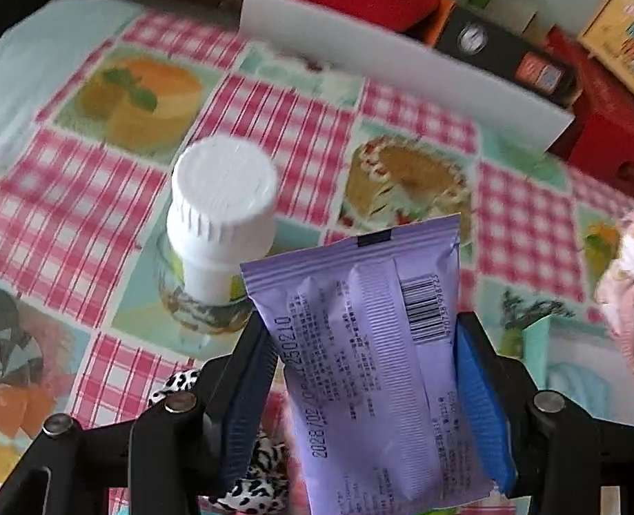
**Give an estimate of the distance between the surface at <31, 43> and the surface at <329, 382>. Reply in plain English.**
That's roughly 414 millimetres.

**Which has the larger depth value, the surface at <344, 205> or the surface at <103, 272>? Reply in plain English.**
the surface at <344, 205>

**Estimate how far from the lens the surface at <215, 20> is. Reply in plain English.**
498 millimetres, roughly.

**Answer this for the image: the surface at <329, 382> closer to the camera than the surface at <31, 43>?**
Yes.

**What's the camera's distance to the surface at <319, 326>? Reply in plain English.**
The camera is 110 millimetres from the surface at <319, 326>.

**Tell me the distance from the camera to the surface at <145, 200>. Reply in plain English.**
It's roughly 272 millimetres from the lens.

**Could you tell me how far apart the surface at <215, 20> and the surface at <103, 272> really are? Reply in plain English.**
Roughly 415 millimetres.

